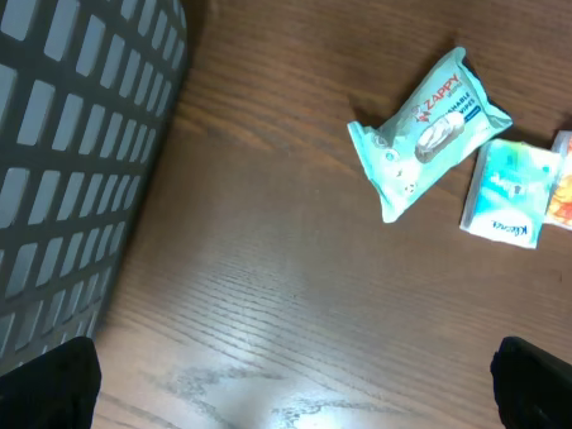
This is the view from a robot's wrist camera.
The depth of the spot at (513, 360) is 8 cm.
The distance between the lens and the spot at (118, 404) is 37 cm.
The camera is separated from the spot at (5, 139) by 15 cm.
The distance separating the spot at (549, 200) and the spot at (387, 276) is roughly 13 cm.
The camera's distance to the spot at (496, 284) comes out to 33 cm.
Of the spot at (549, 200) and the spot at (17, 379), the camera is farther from the spot at (549, 200).
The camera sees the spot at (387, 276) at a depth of 34 cm.
